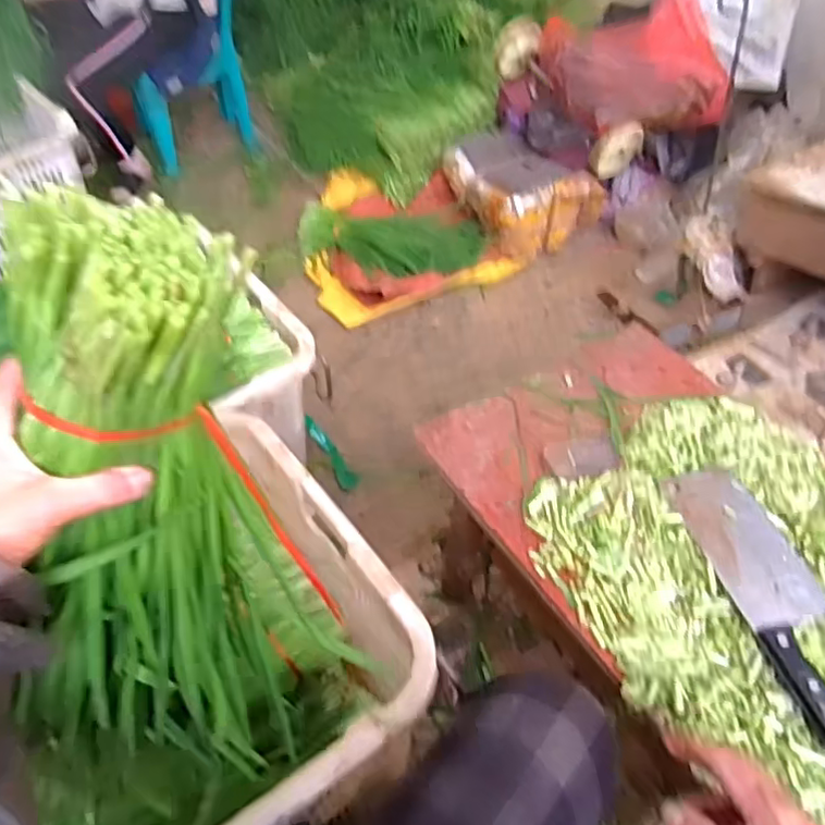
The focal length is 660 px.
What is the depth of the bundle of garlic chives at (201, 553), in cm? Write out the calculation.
Endpoints: (158, 198), (180, 750)
Actual span ≈ 33.8 cm
Span in the image = √((180 − 158)² + (750 − 198)²) = 552 px
Depth = focal length × actual span ÷ span in the image = 660 × 33.8 ÷ 552 = 40.4 cm
